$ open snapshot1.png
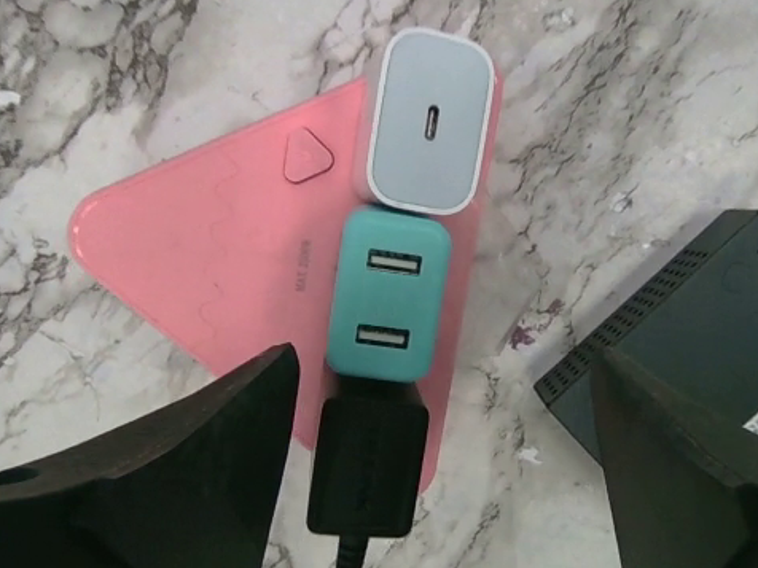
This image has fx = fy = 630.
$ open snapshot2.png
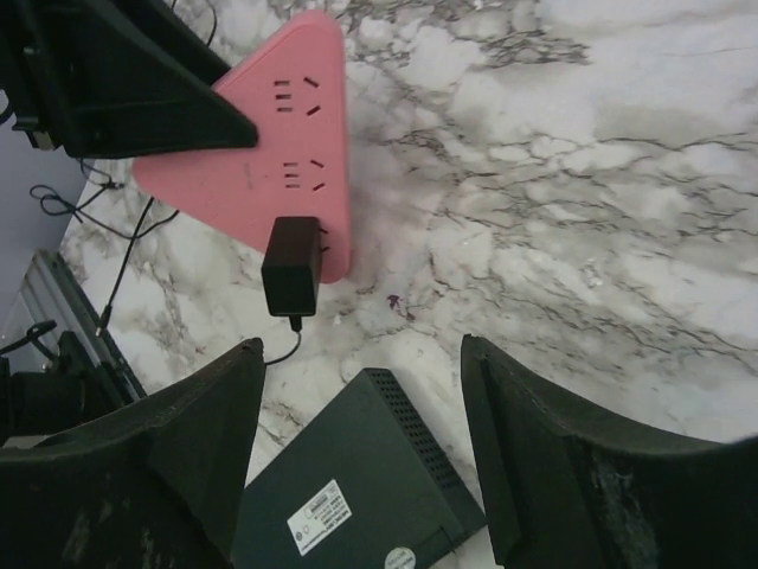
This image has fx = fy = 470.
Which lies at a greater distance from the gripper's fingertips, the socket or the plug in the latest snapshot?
the socket
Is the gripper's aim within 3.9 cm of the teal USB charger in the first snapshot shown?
yes
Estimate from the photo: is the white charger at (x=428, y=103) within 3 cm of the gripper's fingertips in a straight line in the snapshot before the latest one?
no
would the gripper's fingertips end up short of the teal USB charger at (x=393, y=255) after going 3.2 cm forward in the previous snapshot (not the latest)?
no
